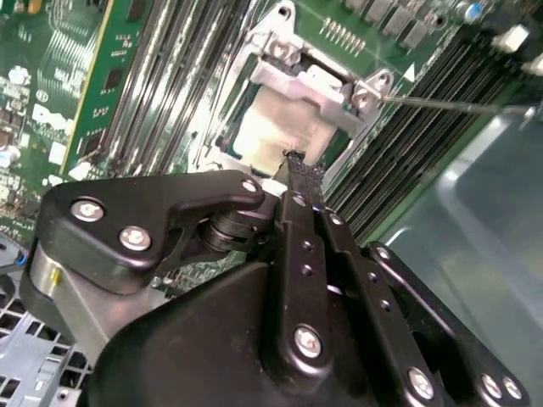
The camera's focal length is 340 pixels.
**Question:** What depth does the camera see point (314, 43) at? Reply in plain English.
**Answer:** Seen from the camera, point (314, 43) lies at a depth of 150 millimeters.

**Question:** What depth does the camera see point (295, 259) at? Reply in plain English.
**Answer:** Seen from the camera, point (295, 259) lies at a depth of 85 millimeters.

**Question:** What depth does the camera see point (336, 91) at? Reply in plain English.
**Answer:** Seen from the camera, point (336, 91) lies at a depth of 156 millimeters.

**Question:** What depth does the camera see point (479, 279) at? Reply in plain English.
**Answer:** Seen from the camera, point (479, 279) lies at a depth of 147 millimeters.

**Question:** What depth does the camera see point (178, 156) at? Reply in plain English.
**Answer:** Seen from the camera, point (178, 156) lies at a depth of 177 millimeters.

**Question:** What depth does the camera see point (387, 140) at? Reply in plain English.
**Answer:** Seen from the camera, point (387, 140) lies at a depth of 176 millimeters.

